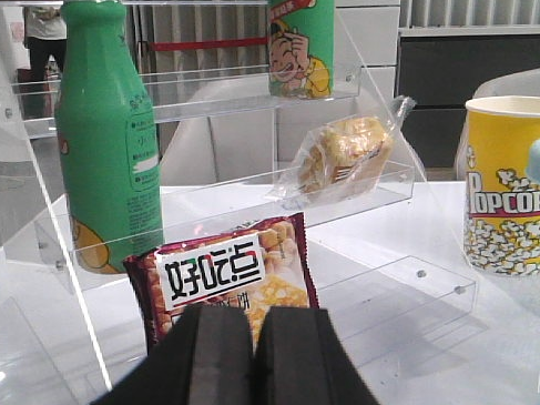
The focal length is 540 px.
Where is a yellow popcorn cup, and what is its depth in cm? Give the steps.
Pixel: (516, 185)
Edge pixels: (503, 275), (533, 96)
Span in the image = sqrt((533 - 503)**2 + (275 - 96)**2) = 181 px
Actual span ~ 20.1 cm
Distance from the camera = focal length * actual span / span in the image = 540 * 20.1 / 181 = 60.0 cm
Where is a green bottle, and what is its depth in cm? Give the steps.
Pixel: (105, 135)
Edge pixels: (57, 131), (153, 117)
Span in the image = sqrt((153 - 57)**2 + (131 - 117)**2) = 97 px
Actual span ~ 6.4 cm
Distance from the camera = focal length * actual span / span in the image = 540 * 6.4 / 97 = 35.6 cm
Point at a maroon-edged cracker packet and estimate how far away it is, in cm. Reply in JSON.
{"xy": [227, 279], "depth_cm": 37.6}
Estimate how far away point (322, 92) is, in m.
0.540
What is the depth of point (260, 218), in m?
0.430
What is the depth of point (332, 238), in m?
0.714
